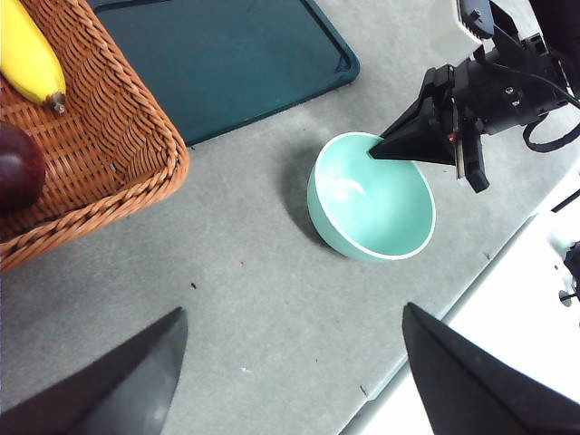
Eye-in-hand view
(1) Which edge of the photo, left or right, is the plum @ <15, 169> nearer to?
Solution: left
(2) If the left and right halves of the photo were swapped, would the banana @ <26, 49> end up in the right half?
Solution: yes
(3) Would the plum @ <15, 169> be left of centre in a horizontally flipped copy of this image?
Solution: no
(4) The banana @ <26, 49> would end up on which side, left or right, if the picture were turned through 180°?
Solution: right
